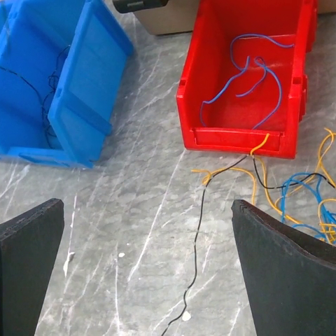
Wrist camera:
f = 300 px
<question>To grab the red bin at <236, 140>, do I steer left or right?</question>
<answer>right</answer>
